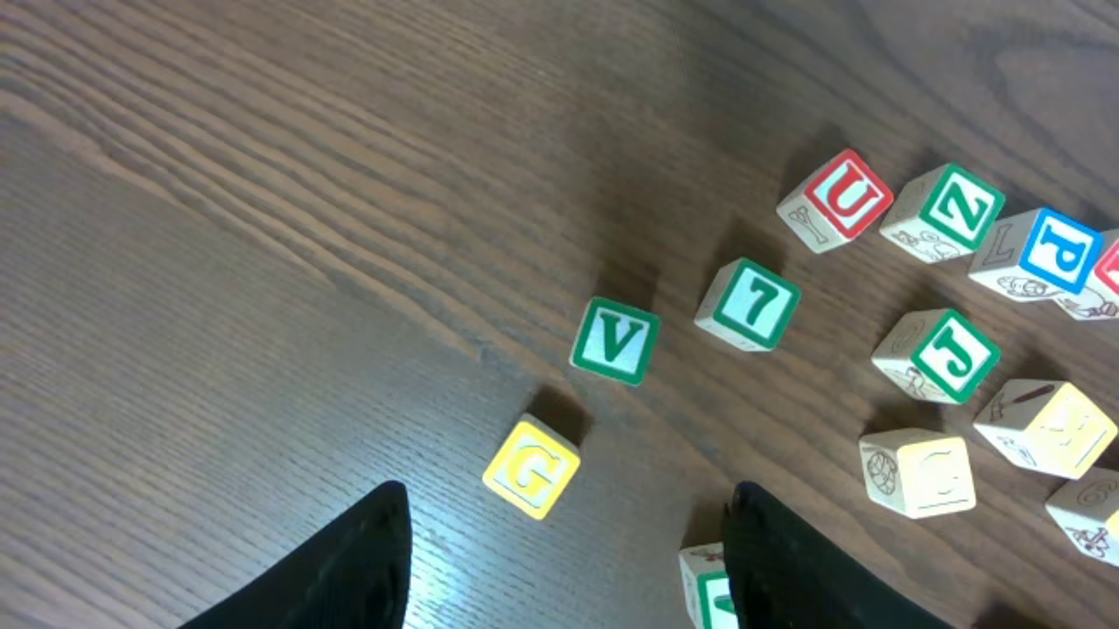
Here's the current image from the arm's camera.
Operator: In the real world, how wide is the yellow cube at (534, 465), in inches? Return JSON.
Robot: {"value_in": 1.2}
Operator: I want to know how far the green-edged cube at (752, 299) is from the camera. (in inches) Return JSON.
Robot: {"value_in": 9.3}
